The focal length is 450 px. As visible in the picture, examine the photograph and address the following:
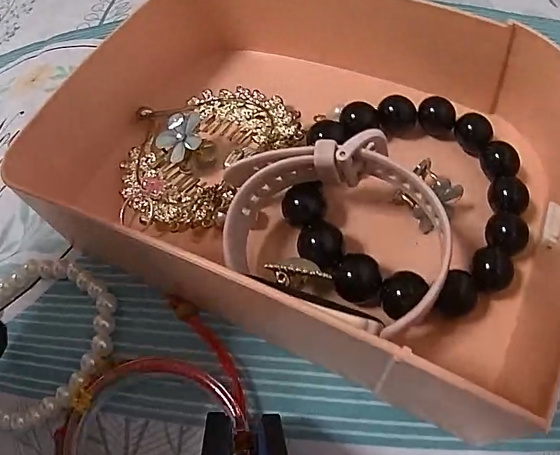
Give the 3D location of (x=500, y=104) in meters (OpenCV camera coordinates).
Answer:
(0.092, -0.055, 0.167)

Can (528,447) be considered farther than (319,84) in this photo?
No

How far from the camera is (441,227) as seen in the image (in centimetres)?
12.0

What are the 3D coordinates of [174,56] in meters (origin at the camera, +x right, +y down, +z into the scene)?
(-0.047, -0.082, 0.196)

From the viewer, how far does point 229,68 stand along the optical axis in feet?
0.68

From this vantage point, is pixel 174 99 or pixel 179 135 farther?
pixel 174 99

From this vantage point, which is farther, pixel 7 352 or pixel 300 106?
pixel 300 106

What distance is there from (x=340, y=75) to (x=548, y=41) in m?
0.09

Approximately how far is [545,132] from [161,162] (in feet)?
0.49

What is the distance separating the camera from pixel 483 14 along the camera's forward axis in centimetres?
22.1

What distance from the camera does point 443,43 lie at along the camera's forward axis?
15.9cm

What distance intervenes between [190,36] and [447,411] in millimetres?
187

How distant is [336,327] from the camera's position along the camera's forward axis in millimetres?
90

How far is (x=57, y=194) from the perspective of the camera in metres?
0.16

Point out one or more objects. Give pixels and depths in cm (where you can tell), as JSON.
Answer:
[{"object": "red bangle", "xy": [148, 375]}, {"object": "pale strap", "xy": [264, 178], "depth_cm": 14.0}, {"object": "black bead bracelet", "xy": [489, 164]}]

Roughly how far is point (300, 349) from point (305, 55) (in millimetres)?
139

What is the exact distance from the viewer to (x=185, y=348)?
5.47 inches

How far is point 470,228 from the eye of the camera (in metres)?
0.15
